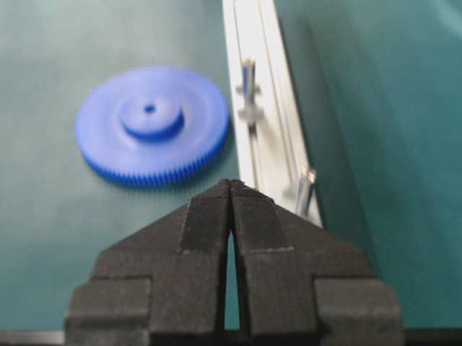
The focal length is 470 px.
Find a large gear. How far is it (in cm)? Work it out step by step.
Pixel: (149, 127)
Edge pixels: (77, 144), (226, 108)
Apparent span = √((226 − 77)² + (144 − 108)²) = 153 px
Actual span ≈ 14.2 cm
Depth = focal length × actual span / apparent span = 470 × 14.2 / 153 = 43.6 cm
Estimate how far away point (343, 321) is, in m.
0.077
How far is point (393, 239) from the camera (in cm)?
37.3
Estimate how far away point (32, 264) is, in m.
0.375
